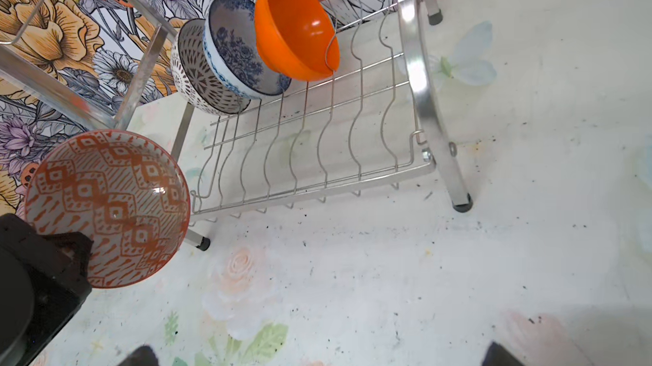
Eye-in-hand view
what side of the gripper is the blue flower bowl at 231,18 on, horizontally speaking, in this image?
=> left
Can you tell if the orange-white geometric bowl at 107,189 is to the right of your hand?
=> no
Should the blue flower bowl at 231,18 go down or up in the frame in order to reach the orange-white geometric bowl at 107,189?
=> down
